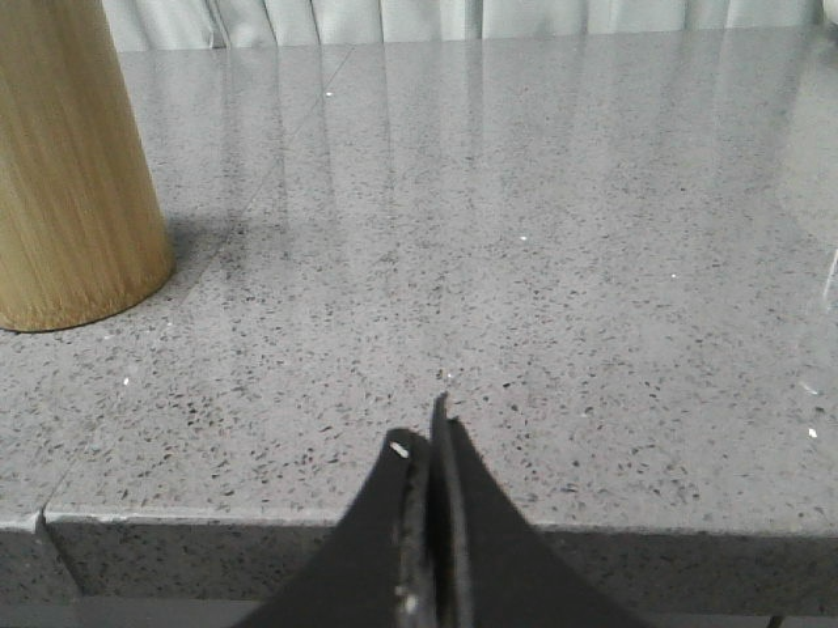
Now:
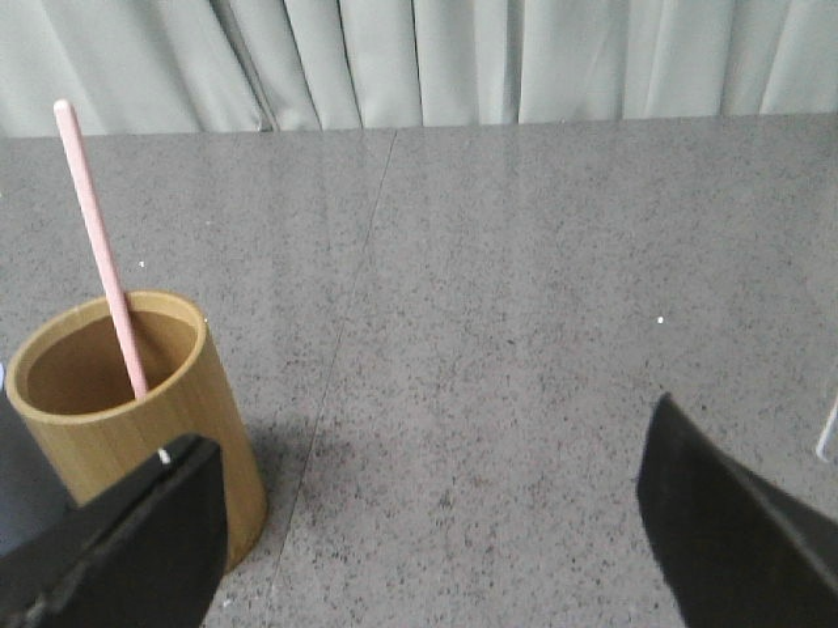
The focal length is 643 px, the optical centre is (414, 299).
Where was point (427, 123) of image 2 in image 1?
[387, 39]
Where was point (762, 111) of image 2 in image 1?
[728, 26]
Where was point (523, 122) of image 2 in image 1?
[486, 37]
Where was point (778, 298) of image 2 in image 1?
[757, 125]
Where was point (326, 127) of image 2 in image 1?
[282, 44]
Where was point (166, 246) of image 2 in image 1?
hidden
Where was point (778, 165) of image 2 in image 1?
[746, 54]
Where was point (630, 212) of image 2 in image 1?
[597, 82]
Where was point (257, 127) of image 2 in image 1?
[209, 45]
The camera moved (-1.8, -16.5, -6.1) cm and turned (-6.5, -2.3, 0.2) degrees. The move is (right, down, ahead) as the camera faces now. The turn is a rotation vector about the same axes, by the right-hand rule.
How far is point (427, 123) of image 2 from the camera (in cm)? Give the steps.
Match in image 1: (387, 39)
Lens distortion: small
Corrected for the turn = (387, 39) rotated by (6.5, 2.3, -0.2) degrees = (411, -50)
Shift in y = -50 − 123 = -173 px
Pixels from centre = -50 − 299 = -349 px
Depth = (focal length × move down − pixels from centre × move ahead) / shift = (643 × (-16.5) − (-349) × (-6.1)) / (-173) = (-10609.5 − 2128.9) / (-173) = -12738.4 / (-173) = 73.6 cm
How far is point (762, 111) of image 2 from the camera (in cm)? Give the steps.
Match in image 1: (728, 26)
Lens distortion: small
Corrected for the turn = (728, 26) rotated by (6.5, 2.3, -0.2) degrees = (779, -73)
Shift in y = -73 − 111 = -184 px
Pixels from centre = -73 − 299 = -372 px
Depth = (focal length × move down − pixels from centre × move ahead) / shift = (643 × (-16.5) − (-372) × (-6.1)) / (-184) = (-10609.5 − 2269.2) / (-184) = -12878.7 / (-184) = 70.0 cm
